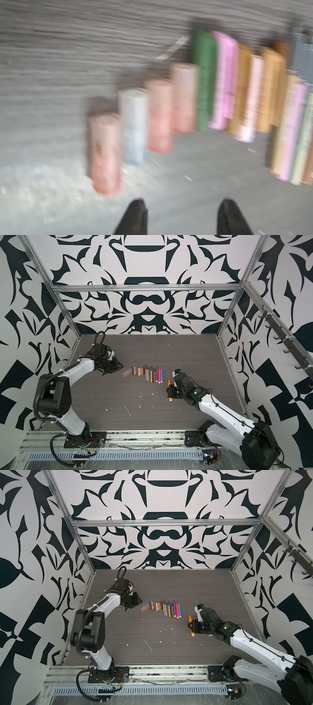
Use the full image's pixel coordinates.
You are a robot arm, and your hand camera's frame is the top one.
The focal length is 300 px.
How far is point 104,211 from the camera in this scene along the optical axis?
0.187m

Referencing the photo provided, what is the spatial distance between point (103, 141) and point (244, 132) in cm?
10.2

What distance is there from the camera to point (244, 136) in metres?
0.213

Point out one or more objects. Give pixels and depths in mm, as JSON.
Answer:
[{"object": "pen caps", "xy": [184, 97], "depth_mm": 172}]

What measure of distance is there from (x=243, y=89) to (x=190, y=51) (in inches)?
1.79

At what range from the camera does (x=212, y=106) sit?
186 millimetres

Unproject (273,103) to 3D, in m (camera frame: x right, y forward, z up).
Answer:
(0.087, 0.218, 0.011)

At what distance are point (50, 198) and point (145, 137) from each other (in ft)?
0.179

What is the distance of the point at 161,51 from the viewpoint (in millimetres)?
169

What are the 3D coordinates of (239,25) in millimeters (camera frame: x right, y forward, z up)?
(57, 192, 59)

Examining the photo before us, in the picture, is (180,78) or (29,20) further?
(180,78)

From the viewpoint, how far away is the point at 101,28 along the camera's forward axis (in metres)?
0.147

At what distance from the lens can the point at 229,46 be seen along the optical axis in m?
0.178

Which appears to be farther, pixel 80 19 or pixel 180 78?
pixel 180 78

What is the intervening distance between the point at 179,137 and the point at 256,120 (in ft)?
0.200

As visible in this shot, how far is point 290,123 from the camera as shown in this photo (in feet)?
0.794

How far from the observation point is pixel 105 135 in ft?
0.519

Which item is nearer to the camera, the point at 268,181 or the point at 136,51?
the point at 136,51
